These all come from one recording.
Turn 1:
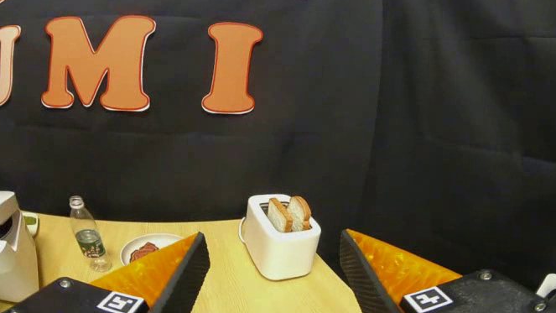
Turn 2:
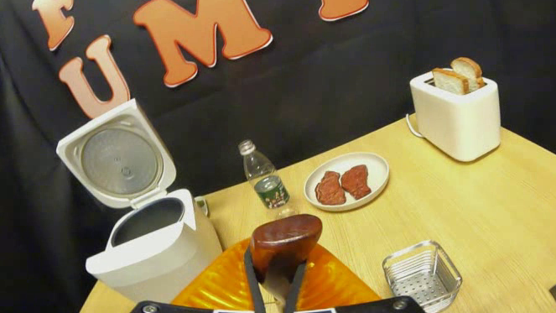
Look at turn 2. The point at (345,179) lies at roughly sixty centimetres from the camera.
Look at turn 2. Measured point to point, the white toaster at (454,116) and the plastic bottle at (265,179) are thirty-nine centimetres apart.
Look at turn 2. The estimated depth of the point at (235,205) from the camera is seventy-one centimetres.
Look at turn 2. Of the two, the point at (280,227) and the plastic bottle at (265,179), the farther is the plastic bottle at (265,179).
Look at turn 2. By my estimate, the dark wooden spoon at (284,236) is eleven centimetres from the camera.
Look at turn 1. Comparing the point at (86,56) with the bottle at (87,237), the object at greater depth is the point at (86,56).
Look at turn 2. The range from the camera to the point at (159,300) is thirty-six centimetres.
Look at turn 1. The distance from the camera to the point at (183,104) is seventy-four centimetres.
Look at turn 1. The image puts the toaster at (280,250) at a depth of fifty-one centimetres.
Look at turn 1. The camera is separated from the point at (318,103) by eighty-nine centimetres.
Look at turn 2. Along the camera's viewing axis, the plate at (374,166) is sixty centimetres out.
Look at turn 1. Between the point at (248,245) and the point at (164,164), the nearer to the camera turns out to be the point at (248,245).
